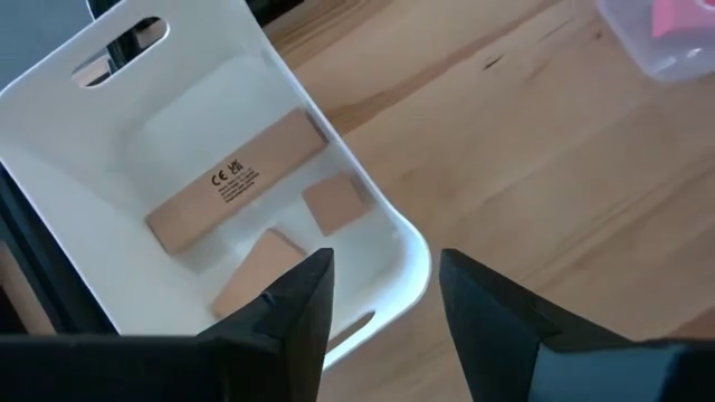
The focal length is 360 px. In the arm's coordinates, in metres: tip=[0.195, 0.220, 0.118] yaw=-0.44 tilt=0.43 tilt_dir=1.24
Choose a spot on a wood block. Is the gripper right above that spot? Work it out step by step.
Wood block: at (274, 256)
Spot straight below the gripper: (385, 248)
Error right in the picture ≈ -0.072 m
Error up in the picture ≈ -0.005 m
Picture right, in the arm's axes = (cos(yaw), sin(yaw)) = (cos(-0.44), sin(-0.44)) = (0.905, -0.426)
Picture up, in the arm's axes = (-sin(yaw), cos(yaw)) = (0.426, 0.905)
Move = error right × picture right + error up × picture up = -0.072 × (0.905, -0.426) + (-0.005) × (0.426, 0.905) = (-0.067, 0.026) m
Goal = tip + move = (0.195, 0.220) + (-0.067, 0.026) = (0.128, 0.246) m
Length of the move = √((-0.067)² + 0.026²) = 0.072 m
Lined up (within 0.02 m)? 0.072 ≥ 0.02, so no
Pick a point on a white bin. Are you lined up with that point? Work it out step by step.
White bin: at (107, 144)
Spot straight below the gripper: (385, 248)
Error right in the picture ≈ -0.183 m
Error up in the picture ≈ 0.069 m
Picture right, in the arm's axes = (cos(yaw), sin(yaw)) = (cos(-0.44), sin(-0.44)) = (0.905, -0.426)
Picture up, in the arm's axes = (-sin(yaw), cos(yaw)) = (0.426, 0.905)
Move = error right × picture right + error up × picture up = -0.183 × (0.905, -0.426) + 0.069 × (0.426, 0.905) = (-0.136, 0.140) m
Goal = tip + move = (0.195, 0.220) + (-0.136, 0.140) = (0.059, 0.360) m
Length of the move = √((-0.136)² + 0.140²) = 0.195 m
Lined up (within 0.02 m)? 0.195 ≥ 0.02, so no
